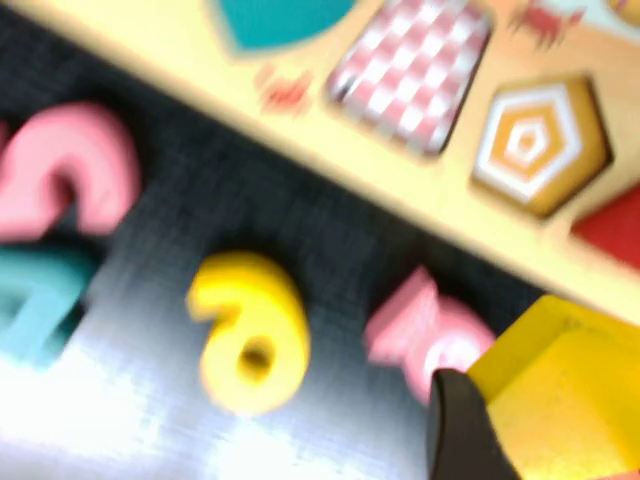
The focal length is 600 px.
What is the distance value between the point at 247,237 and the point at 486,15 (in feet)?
0.263

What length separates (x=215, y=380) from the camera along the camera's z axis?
6.48 inches

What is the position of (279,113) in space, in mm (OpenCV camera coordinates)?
(-8, -32, 146)

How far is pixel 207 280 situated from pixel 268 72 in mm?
54

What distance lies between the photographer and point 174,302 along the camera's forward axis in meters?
0.165

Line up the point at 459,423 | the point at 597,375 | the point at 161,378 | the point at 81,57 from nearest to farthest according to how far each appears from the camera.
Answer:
the point at 459,423 < the point at 597,375 < the point at 81,57 < the point at 161,378

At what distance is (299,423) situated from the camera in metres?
0.181

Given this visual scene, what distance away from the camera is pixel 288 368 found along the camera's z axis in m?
0.165

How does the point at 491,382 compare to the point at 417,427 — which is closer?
the point at 491,382

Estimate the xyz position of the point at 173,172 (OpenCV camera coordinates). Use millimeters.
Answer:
(-35, -19, 153)

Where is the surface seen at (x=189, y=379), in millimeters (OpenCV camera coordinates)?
(-35, 38, 174)

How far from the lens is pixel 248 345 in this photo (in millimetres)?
167

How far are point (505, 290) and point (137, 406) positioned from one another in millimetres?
110

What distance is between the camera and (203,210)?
0.157 m

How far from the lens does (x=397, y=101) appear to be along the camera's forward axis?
0.150 m

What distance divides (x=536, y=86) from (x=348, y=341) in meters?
0.083

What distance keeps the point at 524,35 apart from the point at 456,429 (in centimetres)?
9.9

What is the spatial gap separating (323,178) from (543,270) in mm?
67

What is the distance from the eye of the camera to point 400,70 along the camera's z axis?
5.82 inches

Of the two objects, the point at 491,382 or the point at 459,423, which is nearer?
the point at 459,423

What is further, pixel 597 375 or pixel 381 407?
pixel 381 407

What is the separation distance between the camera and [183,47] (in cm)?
14.0

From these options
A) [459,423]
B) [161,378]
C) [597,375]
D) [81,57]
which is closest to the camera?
[459,423]
